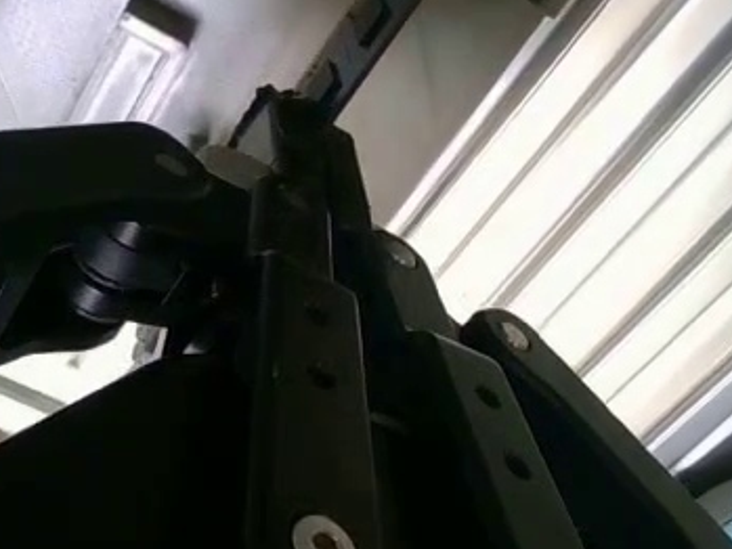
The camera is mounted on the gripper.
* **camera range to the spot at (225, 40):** 19.6 cm.
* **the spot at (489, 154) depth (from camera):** 23.0 cm.
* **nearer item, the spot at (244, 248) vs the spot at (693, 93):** The spot at (244, 248).
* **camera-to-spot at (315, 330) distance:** 9.0 cm.
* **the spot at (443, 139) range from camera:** 21.9 cm.
